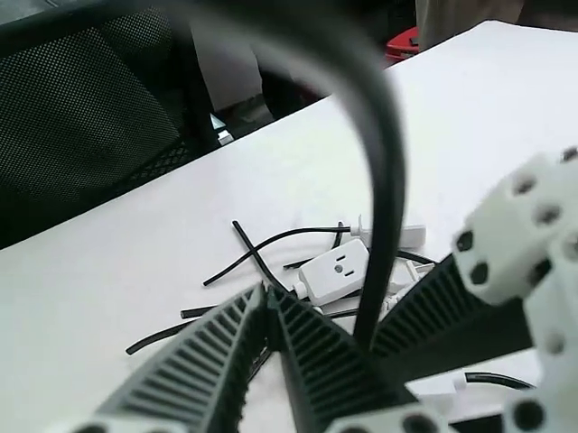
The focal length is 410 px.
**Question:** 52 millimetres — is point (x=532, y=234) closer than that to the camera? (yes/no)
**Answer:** No.

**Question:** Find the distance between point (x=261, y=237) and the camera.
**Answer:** About 363 millimetres.

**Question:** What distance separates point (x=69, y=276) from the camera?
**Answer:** About 380 millimetres.

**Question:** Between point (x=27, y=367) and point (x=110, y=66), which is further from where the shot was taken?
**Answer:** Point (x=110, y=66).

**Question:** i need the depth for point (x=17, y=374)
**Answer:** About 302 millimetres.

